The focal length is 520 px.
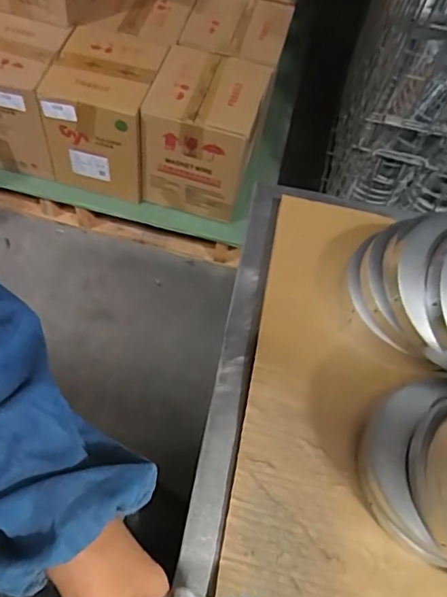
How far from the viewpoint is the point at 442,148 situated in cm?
110.9

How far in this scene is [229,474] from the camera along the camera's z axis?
0.41m

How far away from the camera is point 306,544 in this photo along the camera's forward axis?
394 millimetres

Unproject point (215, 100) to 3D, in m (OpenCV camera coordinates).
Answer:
(-0.022, -0.398, 1.073)

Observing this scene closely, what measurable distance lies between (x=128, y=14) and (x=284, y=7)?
361 mm

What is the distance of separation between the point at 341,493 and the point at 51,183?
1067 mm

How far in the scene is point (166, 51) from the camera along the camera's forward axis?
1.13 metres

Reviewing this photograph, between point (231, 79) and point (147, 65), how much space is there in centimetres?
18.0

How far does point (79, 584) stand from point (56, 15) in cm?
113.0

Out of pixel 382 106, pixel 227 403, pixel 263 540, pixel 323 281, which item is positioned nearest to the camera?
pixel 263 540

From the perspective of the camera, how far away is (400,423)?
431 millimetres

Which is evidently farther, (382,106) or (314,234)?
(382,106)

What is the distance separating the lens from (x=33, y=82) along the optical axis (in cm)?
103.9

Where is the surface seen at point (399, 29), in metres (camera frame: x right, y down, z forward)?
(0.335, -0.524, 1.083)

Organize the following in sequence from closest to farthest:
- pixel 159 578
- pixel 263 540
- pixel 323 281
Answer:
pixel 159 578, pixel 263 540, pixel 323 281

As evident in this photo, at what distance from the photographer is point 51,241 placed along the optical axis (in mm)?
1285

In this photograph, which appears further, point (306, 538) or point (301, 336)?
point (301, 336)

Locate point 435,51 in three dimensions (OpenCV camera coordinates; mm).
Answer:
(403, -479, 1085)

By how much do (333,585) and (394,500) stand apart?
7.5cm

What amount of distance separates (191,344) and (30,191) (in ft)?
1.81

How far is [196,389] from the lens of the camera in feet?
3.72

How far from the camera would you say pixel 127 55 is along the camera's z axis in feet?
3.60

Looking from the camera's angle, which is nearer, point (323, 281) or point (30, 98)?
point (323, 281)
